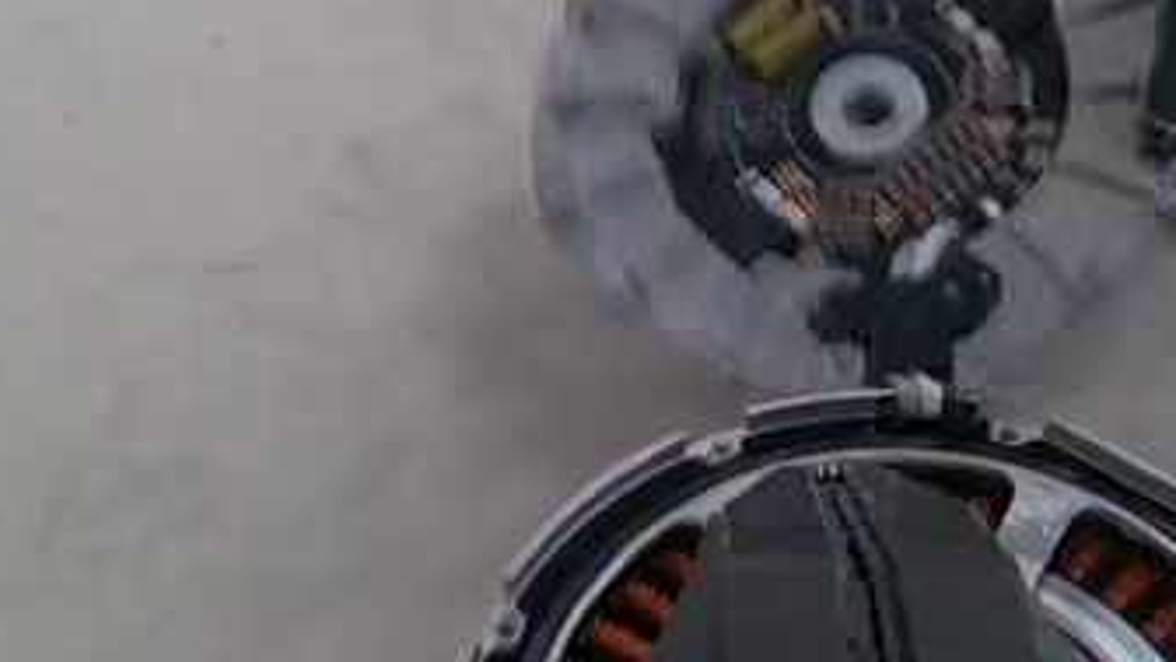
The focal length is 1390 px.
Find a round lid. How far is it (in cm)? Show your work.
Location: (848, 110)
Endpoints: (535, 111), (1144, 99)
Span in the image = √((1144 - 535)² + (111 - 99)²) = 609 px
Actual span ≈ 7.9 cm
Distance = focal length × actual span / span in the image = 1390 × 7.9 / 609 = 18.0 cm
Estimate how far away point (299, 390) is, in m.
0.198
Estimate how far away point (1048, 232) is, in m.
0.173
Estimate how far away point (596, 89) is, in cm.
18.4
